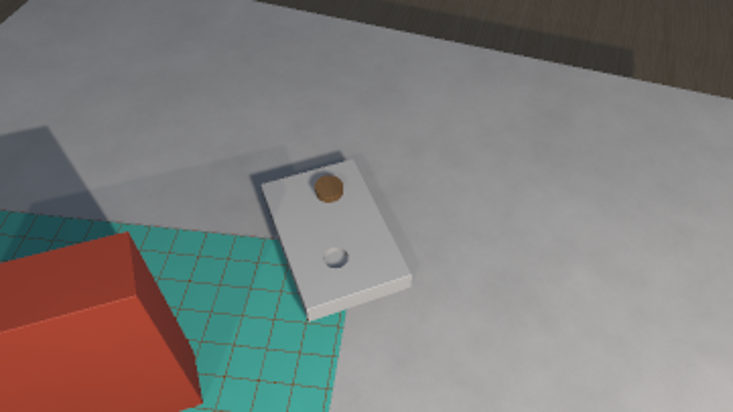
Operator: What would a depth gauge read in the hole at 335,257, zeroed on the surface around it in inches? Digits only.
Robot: 0.2
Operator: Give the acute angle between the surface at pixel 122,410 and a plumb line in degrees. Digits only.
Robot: 0
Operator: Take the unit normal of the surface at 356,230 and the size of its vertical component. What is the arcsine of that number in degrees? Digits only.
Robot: 90
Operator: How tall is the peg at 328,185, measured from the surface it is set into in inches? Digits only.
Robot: 0.3
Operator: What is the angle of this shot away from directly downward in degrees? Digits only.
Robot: 39
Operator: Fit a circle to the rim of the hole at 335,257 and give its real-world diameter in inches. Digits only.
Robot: 0.7
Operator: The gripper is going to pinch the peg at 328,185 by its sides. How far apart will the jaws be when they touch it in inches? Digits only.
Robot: 0.9
